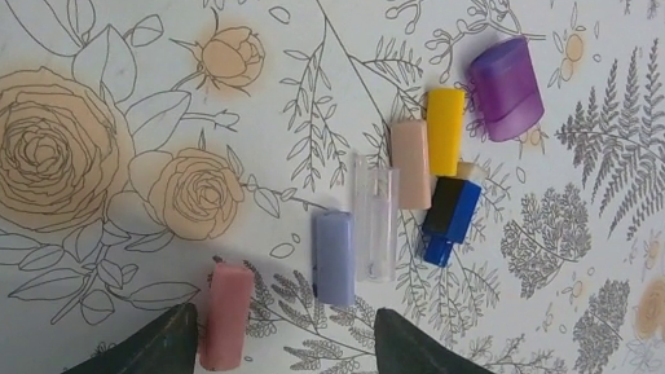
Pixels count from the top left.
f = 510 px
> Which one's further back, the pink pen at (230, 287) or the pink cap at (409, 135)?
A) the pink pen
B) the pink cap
B
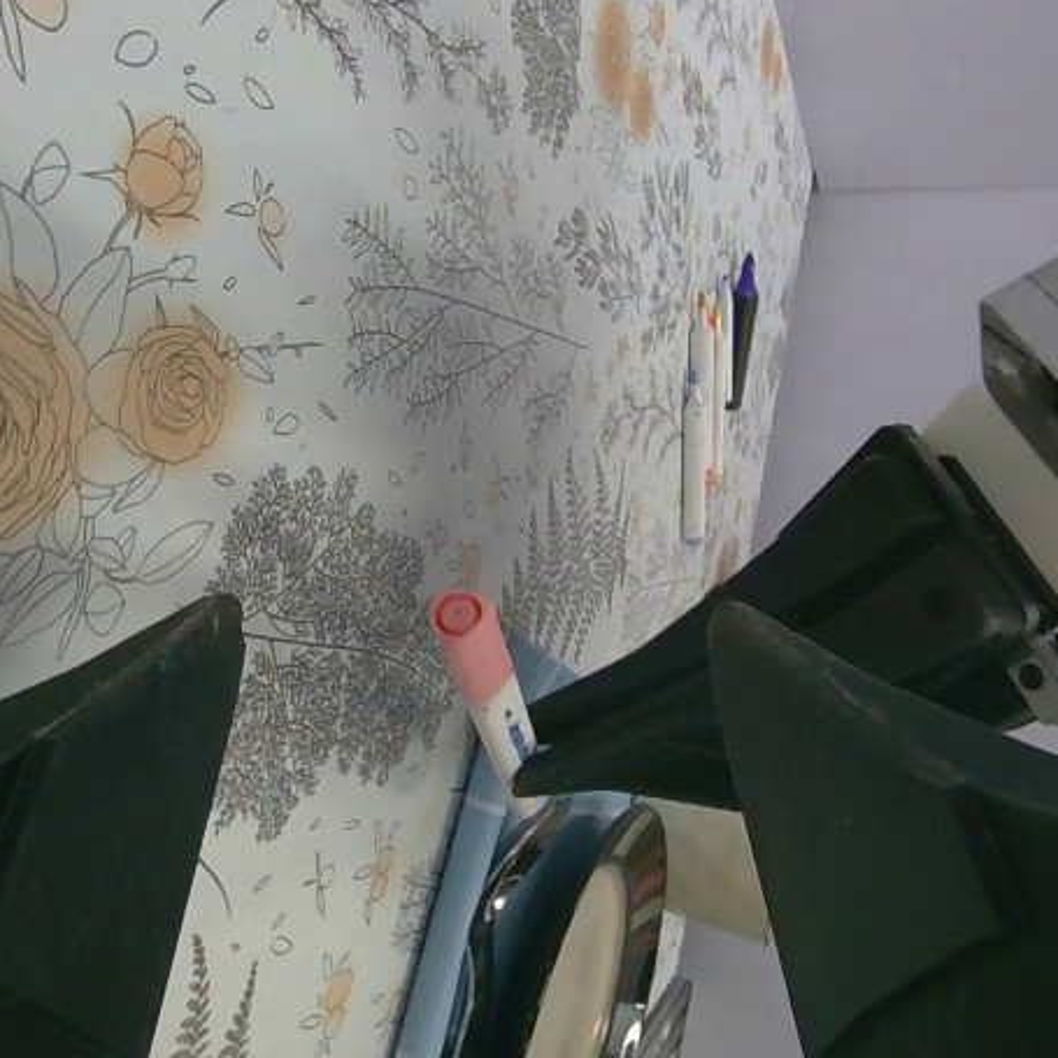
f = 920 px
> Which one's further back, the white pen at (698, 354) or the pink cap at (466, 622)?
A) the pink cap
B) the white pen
B
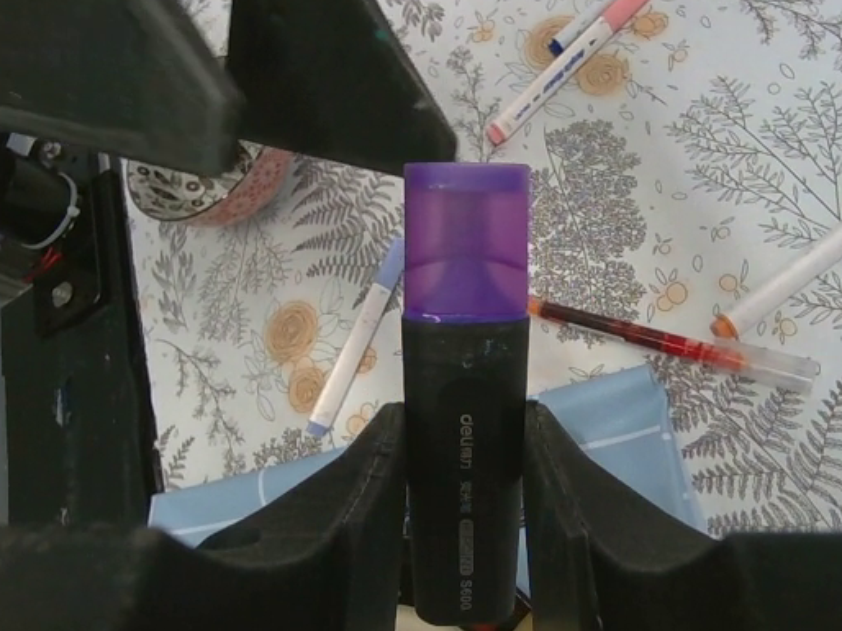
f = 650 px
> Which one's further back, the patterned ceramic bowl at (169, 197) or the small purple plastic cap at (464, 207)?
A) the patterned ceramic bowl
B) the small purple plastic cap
A
